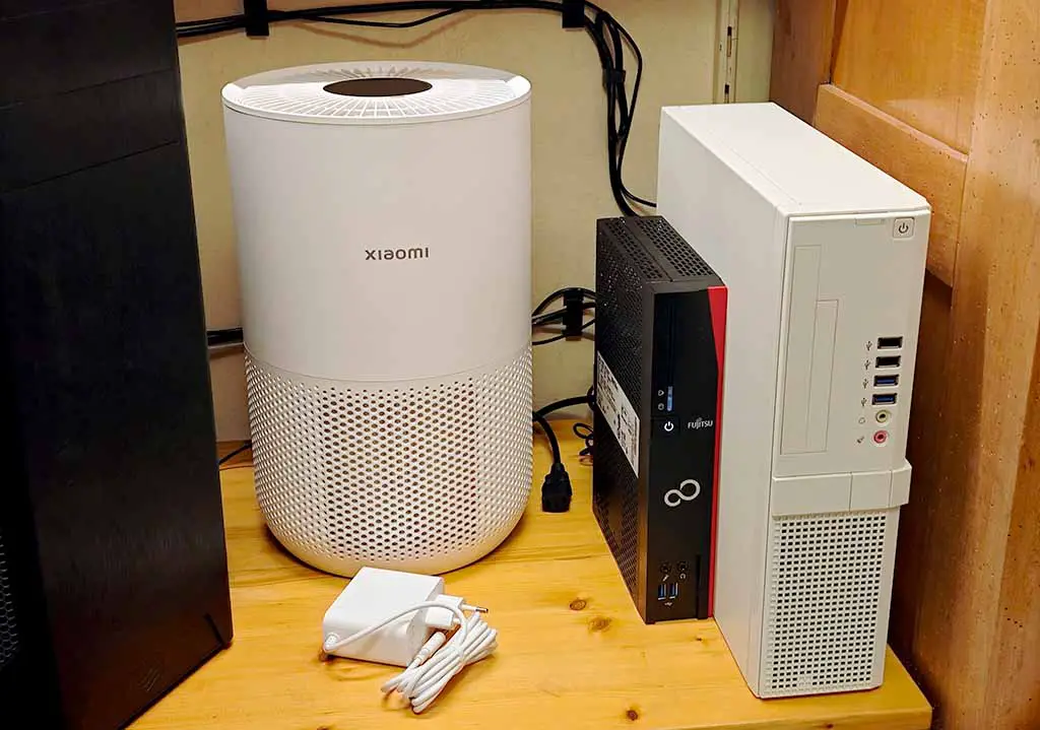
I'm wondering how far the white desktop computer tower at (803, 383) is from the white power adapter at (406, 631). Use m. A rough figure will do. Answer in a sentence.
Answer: A straight line from the white power adapter at (406, 631) to the white desktop computer tower at (803, 383) would be 0.3 meters long.
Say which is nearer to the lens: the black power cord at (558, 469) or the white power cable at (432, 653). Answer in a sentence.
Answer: Looking at the black power cord at (558, 469) and the white power cable at (432, 653), the camera sits closer to the white power cable.
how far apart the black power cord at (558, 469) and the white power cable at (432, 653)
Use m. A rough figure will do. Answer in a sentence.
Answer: The straight-line distance between the black power cord at (558, 469) and the white power cable at (432, 653) is 0.3 meters.
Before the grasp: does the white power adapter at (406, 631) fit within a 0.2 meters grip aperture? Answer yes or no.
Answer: yes
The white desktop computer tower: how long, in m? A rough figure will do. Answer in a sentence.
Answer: Measured end to end, the white desktop computer tower is approximately 0.4 meters.
